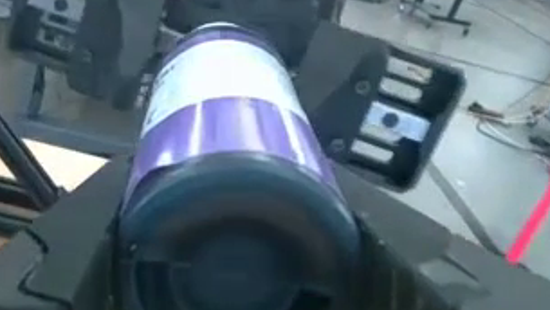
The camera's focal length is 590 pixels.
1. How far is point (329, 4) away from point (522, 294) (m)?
around 0.199 m
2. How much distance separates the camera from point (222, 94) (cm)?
around 10.1 cm
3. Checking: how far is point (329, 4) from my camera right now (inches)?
around 10.0 in
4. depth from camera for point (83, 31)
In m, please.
around 0.215 m
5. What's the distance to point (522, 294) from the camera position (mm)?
around 70 mm
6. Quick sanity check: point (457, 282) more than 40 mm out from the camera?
yes
